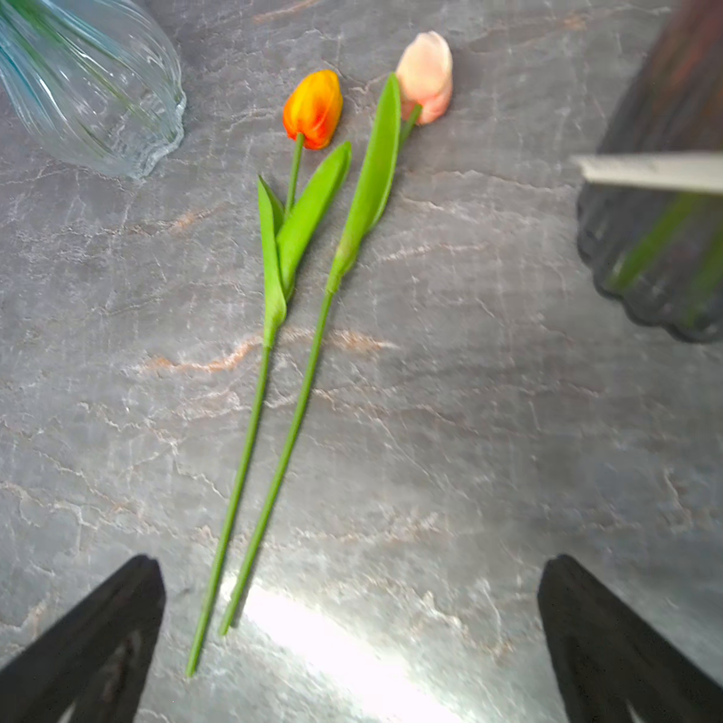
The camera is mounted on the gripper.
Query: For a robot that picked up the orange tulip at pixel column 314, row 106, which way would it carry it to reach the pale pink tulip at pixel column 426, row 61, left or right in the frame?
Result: right
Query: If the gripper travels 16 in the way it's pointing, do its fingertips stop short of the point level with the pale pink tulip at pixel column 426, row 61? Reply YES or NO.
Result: NO
